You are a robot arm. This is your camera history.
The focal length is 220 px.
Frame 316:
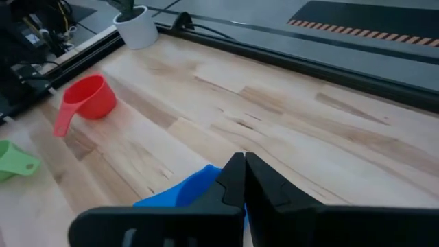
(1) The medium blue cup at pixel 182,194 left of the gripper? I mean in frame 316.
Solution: yes
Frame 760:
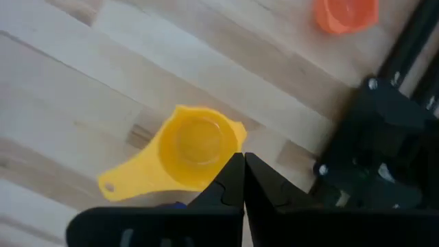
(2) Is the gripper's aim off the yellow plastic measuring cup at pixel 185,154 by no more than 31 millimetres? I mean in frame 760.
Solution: no
